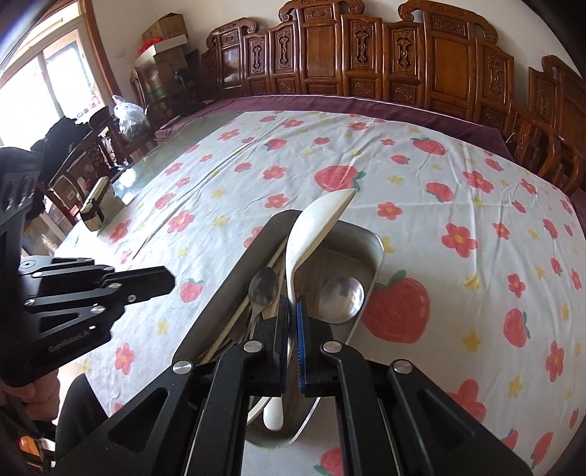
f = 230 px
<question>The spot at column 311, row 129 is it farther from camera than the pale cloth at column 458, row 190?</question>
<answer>Yep</answer>
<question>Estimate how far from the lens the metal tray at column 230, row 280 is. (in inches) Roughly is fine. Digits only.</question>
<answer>8</answer>
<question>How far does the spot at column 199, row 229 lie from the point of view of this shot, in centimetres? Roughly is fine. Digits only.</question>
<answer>33</answer>
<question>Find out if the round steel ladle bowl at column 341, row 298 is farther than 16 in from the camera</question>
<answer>Nope</answer>
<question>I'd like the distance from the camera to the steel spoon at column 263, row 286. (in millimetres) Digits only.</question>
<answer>212</answer>
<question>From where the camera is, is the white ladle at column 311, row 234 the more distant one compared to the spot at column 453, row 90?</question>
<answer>Nope</answer>
